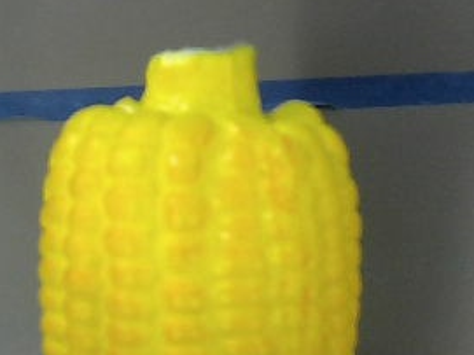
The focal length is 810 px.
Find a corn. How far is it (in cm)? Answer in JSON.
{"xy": [202, 215], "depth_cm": 11.9}
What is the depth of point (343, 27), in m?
0.242
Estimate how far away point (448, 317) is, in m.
0.250
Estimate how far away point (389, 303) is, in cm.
24.9
